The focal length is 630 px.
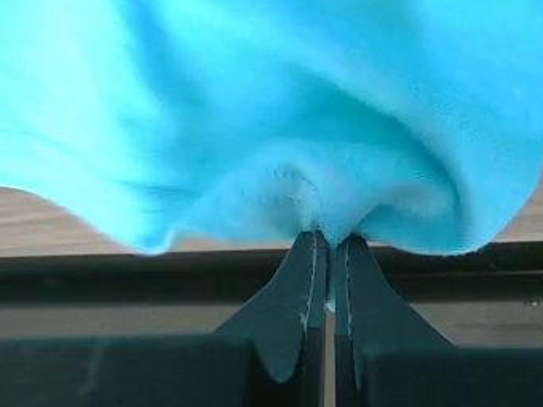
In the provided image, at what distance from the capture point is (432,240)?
0.528ft

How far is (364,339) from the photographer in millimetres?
85

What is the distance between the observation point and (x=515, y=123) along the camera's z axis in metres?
0.147

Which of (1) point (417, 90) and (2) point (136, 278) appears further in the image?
(2) point (136, 278)

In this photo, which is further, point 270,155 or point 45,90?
point 45,90

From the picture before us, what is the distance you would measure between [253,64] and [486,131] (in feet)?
0.197

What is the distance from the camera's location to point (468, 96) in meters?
0.146

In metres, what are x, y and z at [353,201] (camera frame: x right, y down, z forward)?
(0.020, 0.000, 0.150)

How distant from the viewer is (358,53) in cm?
14.8

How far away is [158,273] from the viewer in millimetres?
212

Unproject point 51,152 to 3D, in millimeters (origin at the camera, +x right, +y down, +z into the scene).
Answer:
(-63, -15, 189)

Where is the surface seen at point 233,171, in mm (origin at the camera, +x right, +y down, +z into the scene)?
(-10, -9, 168)

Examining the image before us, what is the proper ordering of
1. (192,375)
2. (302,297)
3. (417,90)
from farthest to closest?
(417,90)
(302,297)
(192,375)

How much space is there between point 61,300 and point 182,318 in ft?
0.144

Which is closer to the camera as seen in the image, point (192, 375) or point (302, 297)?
point (192, 375)

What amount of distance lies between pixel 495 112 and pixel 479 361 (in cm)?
12.4

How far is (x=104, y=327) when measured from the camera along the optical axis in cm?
22.5

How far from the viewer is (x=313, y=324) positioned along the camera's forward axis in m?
0.092

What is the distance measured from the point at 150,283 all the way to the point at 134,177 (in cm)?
4.8

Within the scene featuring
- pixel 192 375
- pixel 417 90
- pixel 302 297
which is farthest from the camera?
pixel 417 90

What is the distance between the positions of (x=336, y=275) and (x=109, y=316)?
0.126m

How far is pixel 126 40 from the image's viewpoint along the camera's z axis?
0.530ft

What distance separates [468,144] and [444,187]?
0.012 metres
